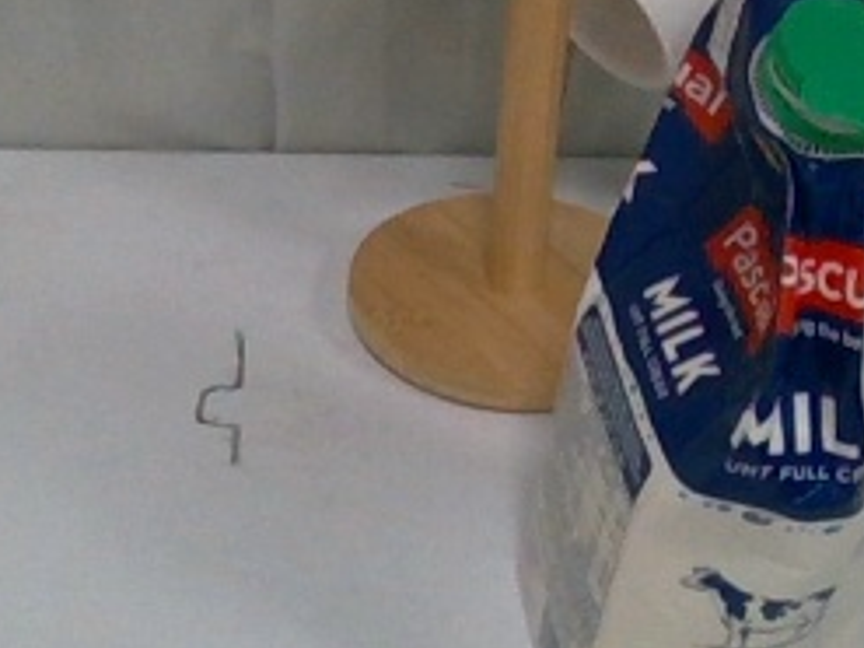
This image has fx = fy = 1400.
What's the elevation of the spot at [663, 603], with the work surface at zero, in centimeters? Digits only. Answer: 7.2
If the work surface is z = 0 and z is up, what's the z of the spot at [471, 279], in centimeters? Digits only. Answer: 1.5
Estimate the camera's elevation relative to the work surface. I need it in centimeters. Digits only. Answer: 32.9
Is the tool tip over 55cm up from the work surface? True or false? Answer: false
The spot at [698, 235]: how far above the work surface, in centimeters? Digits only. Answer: 13.6
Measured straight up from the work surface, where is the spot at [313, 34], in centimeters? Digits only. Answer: 7.4
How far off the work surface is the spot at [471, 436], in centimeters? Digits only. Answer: 0.0
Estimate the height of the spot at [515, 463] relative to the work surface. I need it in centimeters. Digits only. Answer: 0.0
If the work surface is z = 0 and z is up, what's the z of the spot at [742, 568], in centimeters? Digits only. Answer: 9.1
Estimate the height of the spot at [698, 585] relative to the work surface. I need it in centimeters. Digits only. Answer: 8.1
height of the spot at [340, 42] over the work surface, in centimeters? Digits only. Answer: 6.9
